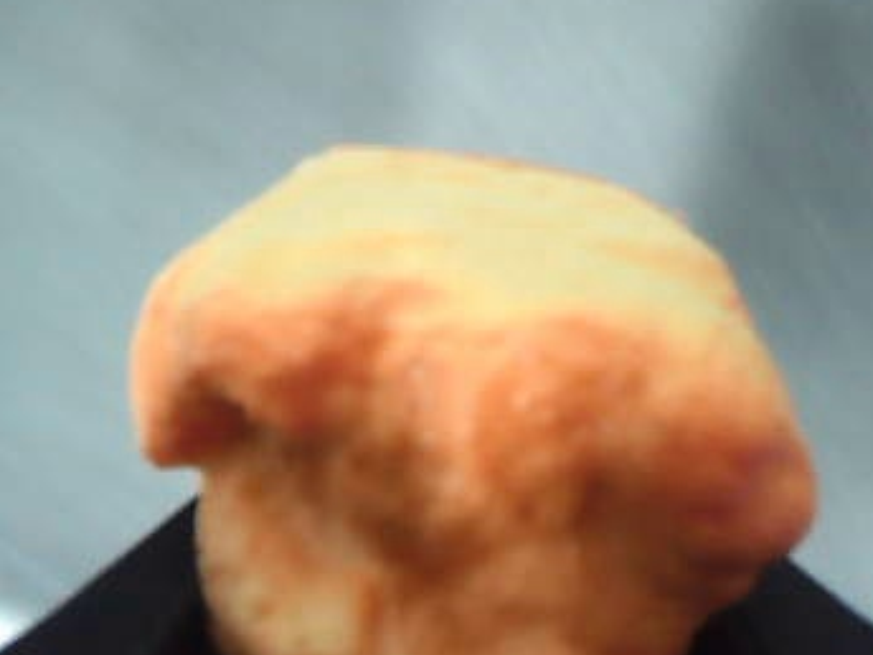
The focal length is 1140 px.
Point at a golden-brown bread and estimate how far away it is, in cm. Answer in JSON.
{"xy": [478, 404], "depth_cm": 7.7}
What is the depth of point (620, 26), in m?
0.24
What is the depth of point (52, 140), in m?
0.27
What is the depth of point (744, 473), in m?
0.08
